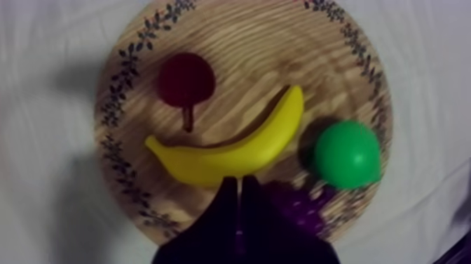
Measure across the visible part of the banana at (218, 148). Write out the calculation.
Real size ≈ 13.6 cm
Edge pixels: (165, 167), (300, 120)
Size in the image = √((300 - 165)² + (167 - 120)²) = 143 px
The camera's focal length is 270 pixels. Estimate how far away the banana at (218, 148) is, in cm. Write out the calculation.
Depth = focal length × real size / size in the image = 270 × 13.6 / 143 = 25.7 cm
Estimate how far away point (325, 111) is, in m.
0.29
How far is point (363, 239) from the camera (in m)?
0.31
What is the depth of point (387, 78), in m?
0.30
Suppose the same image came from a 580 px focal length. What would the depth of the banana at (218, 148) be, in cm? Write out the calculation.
Depth = focal length × real size / size in the image = 580 × 13.6 / 143 = 55.2 cm
